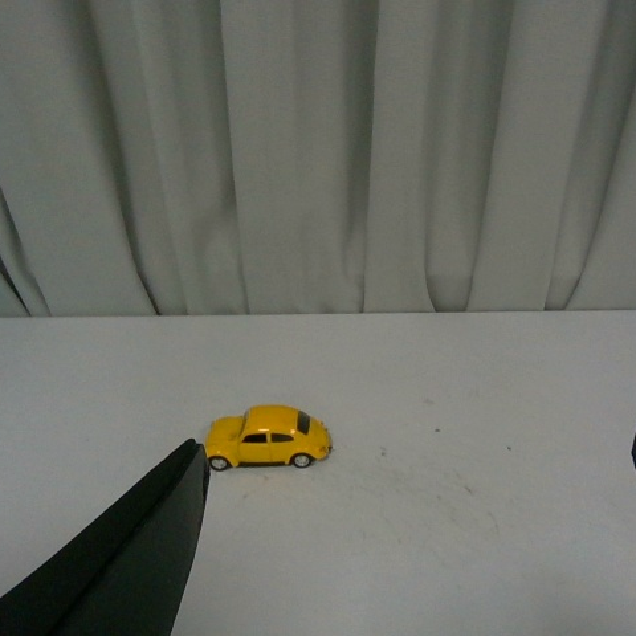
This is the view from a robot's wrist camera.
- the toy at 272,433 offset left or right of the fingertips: 70 mm to the left
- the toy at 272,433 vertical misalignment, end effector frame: 197 mm down
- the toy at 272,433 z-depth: 392 mm
